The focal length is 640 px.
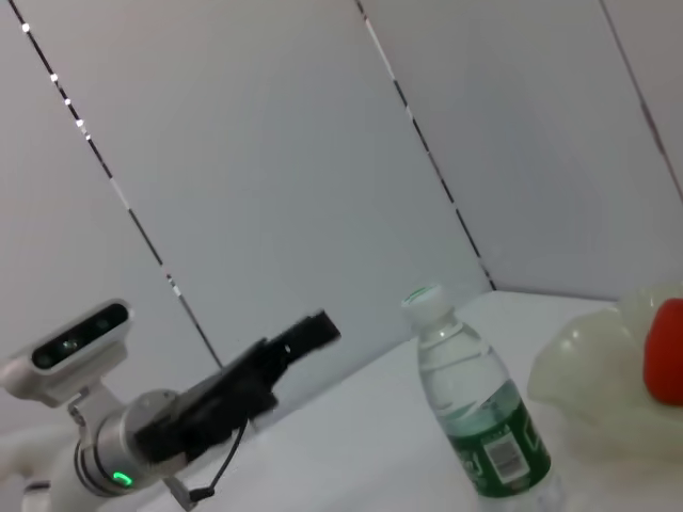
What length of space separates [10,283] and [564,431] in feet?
2.037

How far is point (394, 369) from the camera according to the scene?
0.839 m

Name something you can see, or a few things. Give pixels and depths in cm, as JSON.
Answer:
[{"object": "bottle", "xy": [479, 417], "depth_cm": 43.3}, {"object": "plate", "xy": [587, 384], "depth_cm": 54.1}]

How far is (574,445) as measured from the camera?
1.672 ft

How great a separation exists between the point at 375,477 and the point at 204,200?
41.3 cm

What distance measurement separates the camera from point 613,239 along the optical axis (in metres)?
0.669

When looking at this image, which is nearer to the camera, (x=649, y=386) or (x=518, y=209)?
(x=649, y=386)

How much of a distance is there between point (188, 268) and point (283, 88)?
0.877 feet

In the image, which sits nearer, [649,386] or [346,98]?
[649,386]

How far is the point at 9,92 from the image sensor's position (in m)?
0.749

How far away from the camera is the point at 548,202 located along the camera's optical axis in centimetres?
73.4

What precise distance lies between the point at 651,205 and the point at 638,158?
0.157 feet

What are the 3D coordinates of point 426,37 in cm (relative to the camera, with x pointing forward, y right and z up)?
(77.9, 9.3, 26.4)

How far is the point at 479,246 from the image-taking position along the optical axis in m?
0.937

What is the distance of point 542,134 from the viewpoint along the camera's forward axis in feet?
2.232

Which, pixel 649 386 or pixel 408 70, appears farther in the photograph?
pixel 408 70

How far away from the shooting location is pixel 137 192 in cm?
79.9

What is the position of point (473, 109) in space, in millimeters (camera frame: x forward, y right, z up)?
(769, 148, 176)
